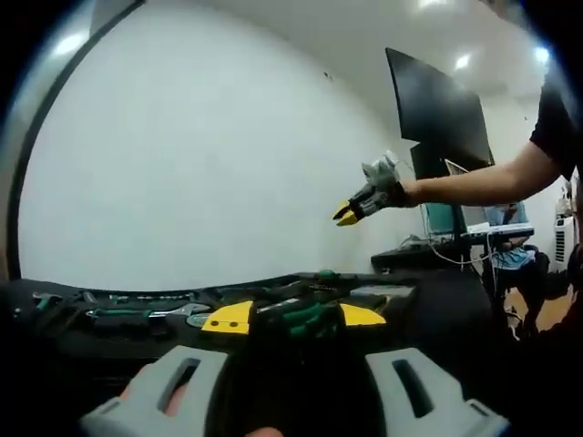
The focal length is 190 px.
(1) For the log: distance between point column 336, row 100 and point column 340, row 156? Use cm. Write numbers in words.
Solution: fifty-five centimetres
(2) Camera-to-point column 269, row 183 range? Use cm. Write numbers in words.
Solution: eighty centimetres
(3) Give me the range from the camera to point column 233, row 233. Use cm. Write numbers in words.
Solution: sixty-six centimetres
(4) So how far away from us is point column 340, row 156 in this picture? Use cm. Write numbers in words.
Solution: one hundred nineteen centimetres
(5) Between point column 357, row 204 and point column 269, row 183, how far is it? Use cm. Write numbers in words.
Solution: forty-five centimetres
